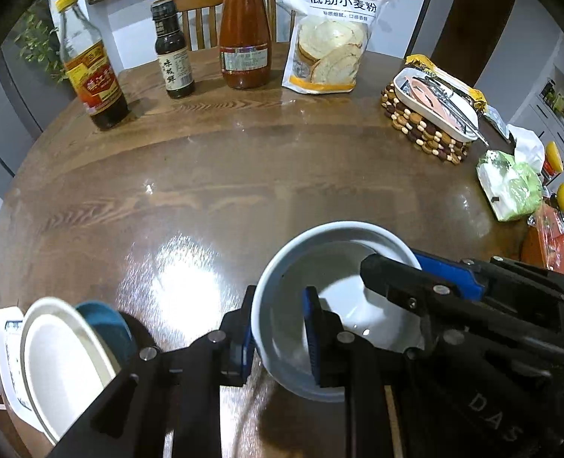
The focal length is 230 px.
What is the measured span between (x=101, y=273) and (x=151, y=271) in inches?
2.35

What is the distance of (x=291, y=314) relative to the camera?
0.11 metres

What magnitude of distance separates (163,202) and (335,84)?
0.26m

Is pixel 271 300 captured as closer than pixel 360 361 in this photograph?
No

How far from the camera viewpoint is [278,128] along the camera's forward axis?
0.25m

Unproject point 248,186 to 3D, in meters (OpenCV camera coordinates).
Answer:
(-0.031, -0.039, 0.209)

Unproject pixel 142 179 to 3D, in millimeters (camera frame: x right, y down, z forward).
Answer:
(-150, -54, 210)

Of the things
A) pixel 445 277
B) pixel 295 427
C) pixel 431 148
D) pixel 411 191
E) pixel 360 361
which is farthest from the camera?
pixel 431 148

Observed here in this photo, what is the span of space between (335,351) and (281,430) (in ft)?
0.38

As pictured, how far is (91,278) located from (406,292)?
0.808 feet

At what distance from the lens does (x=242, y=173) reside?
0.707 ft

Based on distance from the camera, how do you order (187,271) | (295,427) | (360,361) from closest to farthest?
(360,361) < (295,427) < (187,271)

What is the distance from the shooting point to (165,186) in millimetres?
206

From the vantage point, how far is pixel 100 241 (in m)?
0.18

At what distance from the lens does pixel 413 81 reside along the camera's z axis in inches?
9.23

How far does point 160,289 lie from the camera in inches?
6.42

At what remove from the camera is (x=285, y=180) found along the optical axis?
0.21 meters

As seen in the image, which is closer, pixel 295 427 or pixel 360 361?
pixel 360 361

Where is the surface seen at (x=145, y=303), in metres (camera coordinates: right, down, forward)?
(-0.112, 0.060, 0.157)

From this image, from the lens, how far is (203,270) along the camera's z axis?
17.2 cm

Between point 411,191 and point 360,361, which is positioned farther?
point 411,191

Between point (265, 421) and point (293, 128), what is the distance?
0.29 meters

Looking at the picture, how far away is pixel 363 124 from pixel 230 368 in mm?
297
